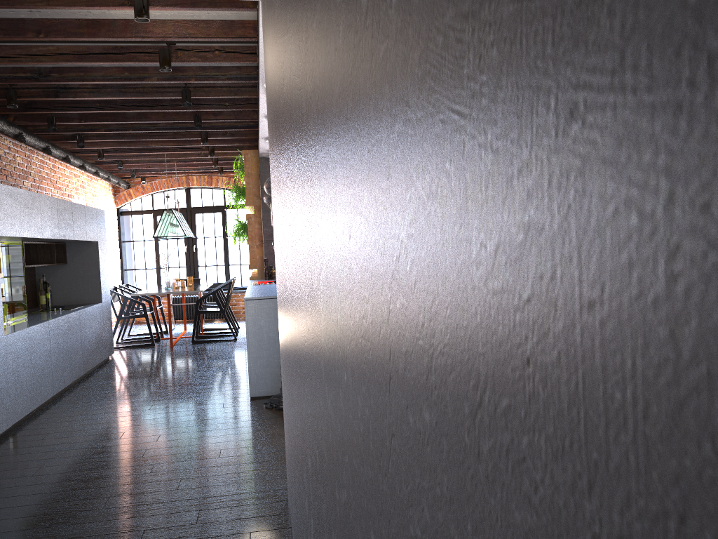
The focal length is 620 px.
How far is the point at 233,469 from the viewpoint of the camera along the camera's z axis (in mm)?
3500

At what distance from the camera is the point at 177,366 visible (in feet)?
22.4

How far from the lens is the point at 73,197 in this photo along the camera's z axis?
346 inches

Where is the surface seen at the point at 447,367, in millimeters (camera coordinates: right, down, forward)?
(37, 39, 258)

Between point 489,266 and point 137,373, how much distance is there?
22.3 ft

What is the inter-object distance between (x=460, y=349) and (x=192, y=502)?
3161 millimetres

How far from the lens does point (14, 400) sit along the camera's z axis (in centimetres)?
458

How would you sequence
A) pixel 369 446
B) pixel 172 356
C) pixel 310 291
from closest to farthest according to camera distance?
pixel 369 446 → pixel 310 291 → pixel 172 356

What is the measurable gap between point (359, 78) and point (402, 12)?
0.13 m

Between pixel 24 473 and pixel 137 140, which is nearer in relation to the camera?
pixel 24 473

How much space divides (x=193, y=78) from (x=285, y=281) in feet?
11.9

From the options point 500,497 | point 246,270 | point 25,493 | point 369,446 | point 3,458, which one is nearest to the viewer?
point 500,497

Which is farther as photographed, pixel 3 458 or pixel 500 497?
pixel 3 458

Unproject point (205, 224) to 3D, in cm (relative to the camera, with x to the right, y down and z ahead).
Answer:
(-1169, -369, 4725)

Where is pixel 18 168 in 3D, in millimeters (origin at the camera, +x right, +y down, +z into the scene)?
(-3723, -1144, 6800)

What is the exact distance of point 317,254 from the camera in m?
0.81

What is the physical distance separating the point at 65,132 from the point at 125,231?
5.34m

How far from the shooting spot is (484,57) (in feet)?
0.65

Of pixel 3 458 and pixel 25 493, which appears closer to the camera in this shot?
pixel 25 493

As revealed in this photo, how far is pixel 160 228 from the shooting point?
28.1ft

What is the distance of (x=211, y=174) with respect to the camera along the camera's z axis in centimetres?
1115

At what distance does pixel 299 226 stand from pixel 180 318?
34.6 ft

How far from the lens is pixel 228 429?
14.1ft
